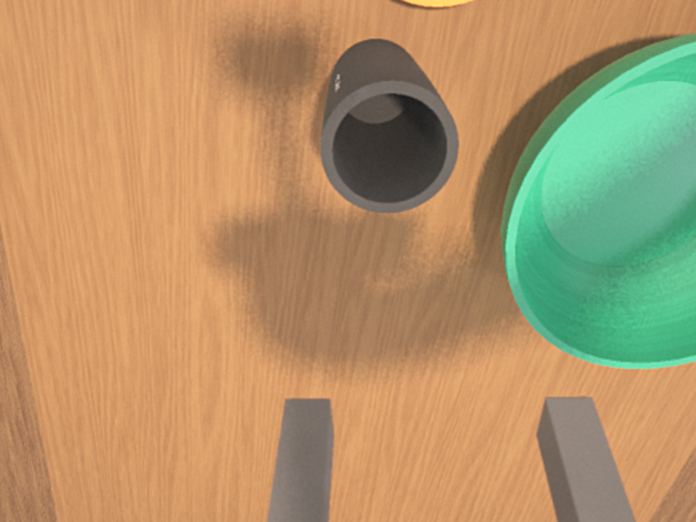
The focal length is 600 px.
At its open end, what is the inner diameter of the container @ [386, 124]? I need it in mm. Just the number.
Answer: 47
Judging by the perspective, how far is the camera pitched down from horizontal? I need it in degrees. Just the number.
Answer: 59
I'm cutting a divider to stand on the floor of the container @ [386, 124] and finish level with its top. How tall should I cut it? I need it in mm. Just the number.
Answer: 95
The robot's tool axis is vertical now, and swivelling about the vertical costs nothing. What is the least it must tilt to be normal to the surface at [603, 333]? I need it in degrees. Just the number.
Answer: 72
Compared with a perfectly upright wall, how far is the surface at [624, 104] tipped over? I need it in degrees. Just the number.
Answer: 90
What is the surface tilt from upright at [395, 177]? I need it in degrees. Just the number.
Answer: 1
